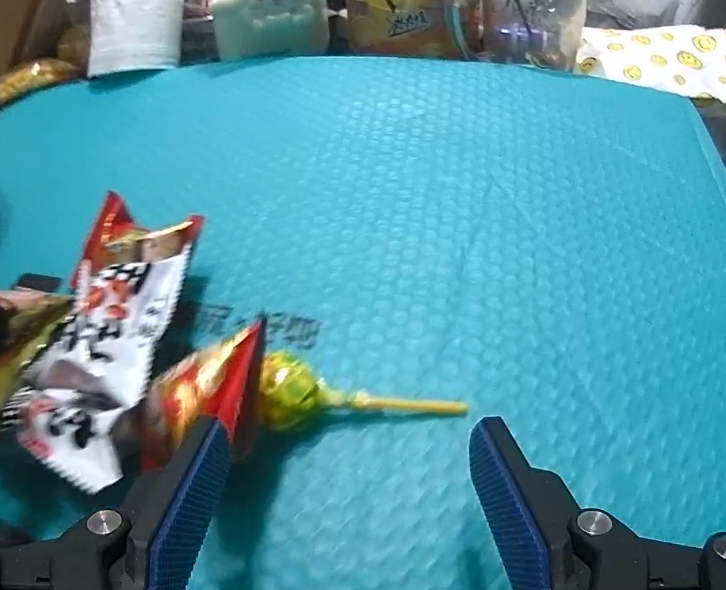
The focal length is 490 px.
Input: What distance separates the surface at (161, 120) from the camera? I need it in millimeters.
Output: Roughly 303 millimeters.
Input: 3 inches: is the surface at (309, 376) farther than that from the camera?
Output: yes
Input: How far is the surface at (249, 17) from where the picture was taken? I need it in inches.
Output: Depth: 12.1 inches.
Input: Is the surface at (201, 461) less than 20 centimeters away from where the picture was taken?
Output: yes
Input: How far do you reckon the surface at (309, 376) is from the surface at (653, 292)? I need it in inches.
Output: Close to 6.1 inches.
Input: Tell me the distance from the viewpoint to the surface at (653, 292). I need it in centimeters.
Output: Roughly 19.3 centimeters.
